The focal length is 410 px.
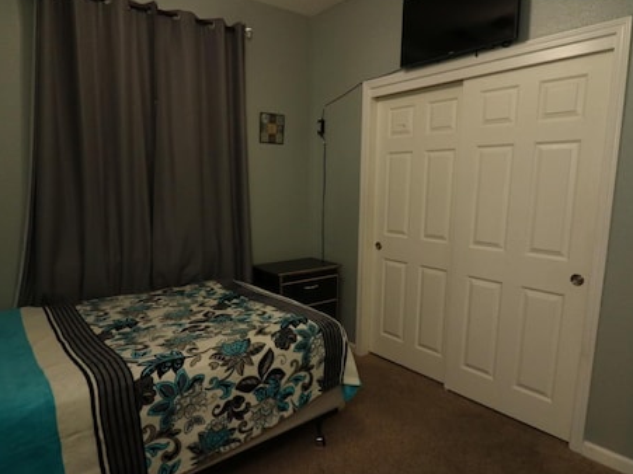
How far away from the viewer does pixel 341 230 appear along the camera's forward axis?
3.38m

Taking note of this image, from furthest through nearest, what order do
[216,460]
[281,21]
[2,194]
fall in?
[281,21] > [2,194] > [216,460]

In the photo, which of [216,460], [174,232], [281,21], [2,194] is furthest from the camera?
[281,21]

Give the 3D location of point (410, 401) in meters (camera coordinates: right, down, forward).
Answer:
(0.59, 1.05, 2.64)

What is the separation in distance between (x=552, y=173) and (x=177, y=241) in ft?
7.45

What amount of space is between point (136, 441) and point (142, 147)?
1767 mm

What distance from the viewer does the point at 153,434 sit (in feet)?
5.02

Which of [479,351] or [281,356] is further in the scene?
[479,351]

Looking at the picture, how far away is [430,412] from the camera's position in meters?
2.52

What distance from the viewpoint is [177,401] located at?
158cm

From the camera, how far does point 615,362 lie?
2066mm

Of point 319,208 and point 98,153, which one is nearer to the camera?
point 98,153

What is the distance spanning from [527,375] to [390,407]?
80 centimetres

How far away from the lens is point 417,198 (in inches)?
115

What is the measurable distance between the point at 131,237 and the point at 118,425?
4.60 ft

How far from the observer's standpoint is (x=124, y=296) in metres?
2.48

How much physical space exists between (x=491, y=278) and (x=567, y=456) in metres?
0.97

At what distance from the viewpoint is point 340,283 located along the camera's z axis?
11.3 ft

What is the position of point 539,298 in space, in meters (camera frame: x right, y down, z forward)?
(1.21, 0.34, 2.33)

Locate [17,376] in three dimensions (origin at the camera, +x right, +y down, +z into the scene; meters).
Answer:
(-1.12, 0.52, 1.46)

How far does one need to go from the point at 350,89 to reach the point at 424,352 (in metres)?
2.03

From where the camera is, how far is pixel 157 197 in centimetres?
267

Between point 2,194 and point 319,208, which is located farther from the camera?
point 319,208
